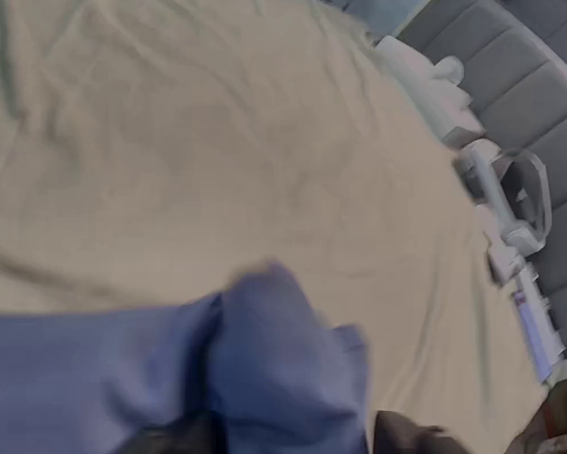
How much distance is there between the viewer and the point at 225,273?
7.51 inches

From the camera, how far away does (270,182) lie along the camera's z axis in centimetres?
25.7

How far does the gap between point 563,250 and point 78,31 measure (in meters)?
0.86

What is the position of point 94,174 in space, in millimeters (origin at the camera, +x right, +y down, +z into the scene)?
(-113, -34, 177)

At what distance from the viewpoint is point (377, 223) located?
1.023 feet

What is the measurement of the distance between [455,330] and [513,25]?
0.87m

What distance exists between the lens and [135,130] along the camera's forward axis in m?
0.21

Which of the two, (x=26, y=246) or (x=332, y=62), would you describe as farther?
(x=332, y=62)

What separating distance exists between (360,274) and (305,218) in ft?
0.21

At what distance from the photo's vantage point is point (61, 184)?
16.2 centimetres

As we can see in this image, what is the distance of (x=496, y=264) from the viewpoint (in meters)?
0.42

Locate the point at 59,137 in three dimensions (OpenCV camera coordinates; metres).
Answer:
(-0.143, -0.062, 0.176)

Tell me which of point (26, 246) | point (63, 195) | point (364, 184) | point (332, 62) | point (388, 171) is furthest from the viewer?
point (332, 62)

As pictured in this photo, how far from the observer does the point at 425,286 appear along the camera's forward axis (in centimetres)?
30.2

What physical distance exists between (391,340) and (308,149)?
0.19m

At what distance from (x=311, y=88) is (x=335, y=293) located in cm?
28.5

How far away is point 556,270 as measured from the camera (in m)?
0.54

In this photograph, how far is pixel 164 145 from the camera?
0.718ft

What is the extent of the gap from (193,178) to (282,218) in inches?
2.80

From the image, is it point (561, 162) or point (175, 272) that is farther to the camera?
point (561, 162)

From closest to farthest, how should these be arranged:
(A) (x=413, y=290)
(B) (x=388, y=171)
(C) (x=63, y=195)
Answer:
(C) (x=63, y=195), (A) (x=413, y=290), (B) (x=388, y=171)

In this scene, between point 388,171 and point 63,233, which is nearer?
point 63,233

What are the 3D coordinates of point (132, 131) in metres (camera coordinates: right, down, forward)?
(-0.105, -0.068, 0.210)
